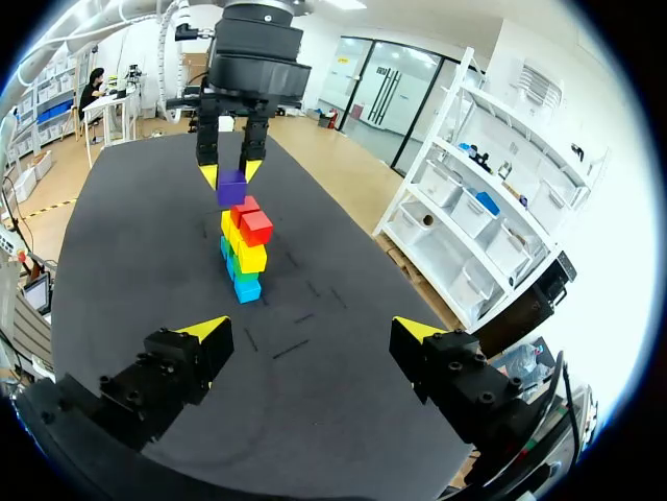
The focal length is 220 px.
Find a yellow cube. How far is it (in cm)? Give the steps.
Pixel: (251, 256)
Opposite edges: (239, 257), (266, 257)
Apparent span = 266 − 239 = 27 px
True span ≈ 3.4 cm
Distance = focal length × true span ÷ apparent span = 220 × 3.4 ÷ 27 = 27.7 cm
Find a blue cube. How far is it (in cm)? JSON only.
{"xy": [248, 291], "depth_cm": 29.0}
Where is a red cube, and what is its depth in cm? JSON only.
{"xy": [255, 224], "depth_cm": 25.4}
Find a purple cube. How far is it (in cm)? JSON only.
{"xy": [232, 183], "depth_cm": 20.9}
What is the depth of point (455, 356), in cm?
6.0
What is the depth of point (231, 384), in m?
0.21
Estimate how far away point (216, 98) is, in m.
0.14
